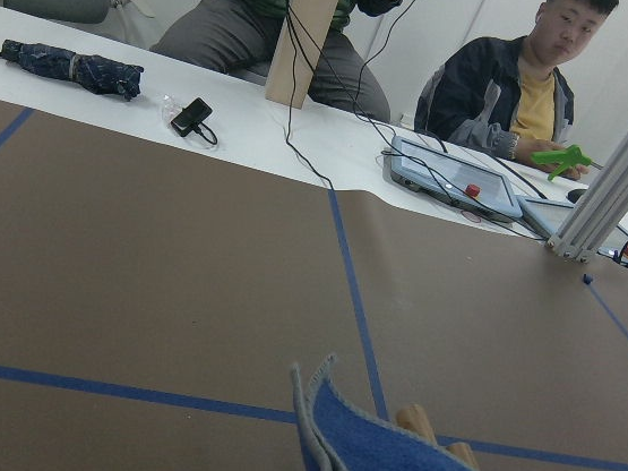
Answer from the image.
[INFO] the spot at pixel <190, 172> distance from lens: 0.655 metres
[INFO] the spot at pixel <571, 405> vs the spot at pixel <243, 70> nearer: the spot at pixel <571, 405>
[INFO] camera-to-spot at pixel <258, 154> distance: 1.019 metres
[INFO] which farther the spot at pixel <115, 203> or the spot at pixel <280, 442>: the spot at pixel <115, 203>
[INFO] straight-line distance the spot at pixel <115, 203> to the spot at pixel <190, 172>: 0.127 metres
